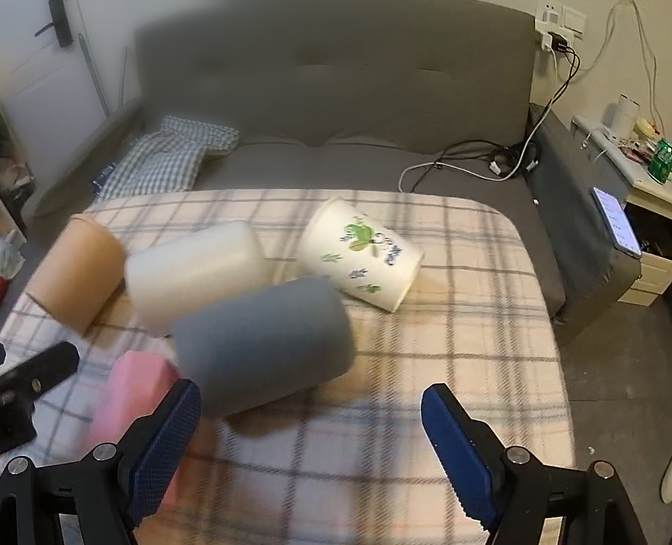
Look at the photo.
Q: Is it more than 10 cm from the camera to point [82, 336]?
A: yes
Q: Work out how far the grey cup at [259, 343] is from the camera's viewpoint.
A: around 17.7 cm
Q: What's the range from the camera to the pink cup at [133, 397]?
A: around 16.5 cm
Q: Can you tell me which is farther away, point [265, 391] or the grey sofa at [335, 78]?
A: the grey sofa at [335, 78]
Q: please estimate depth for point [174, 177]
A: around 72.5 cm
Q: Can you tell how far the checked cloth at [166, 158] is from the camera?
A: around 75.6 cm
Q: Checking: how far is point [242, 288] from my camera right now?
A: around 23.3 cm
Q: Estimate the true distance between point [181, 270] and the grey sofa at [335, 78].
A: around 76.0 cm
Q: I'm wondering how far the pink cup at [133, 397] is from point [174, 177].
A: around 69.5 cm
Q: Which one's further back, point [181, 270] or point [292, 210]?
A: point [292, 210]
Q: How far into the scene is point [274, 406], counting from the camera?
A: around 21.4 cm
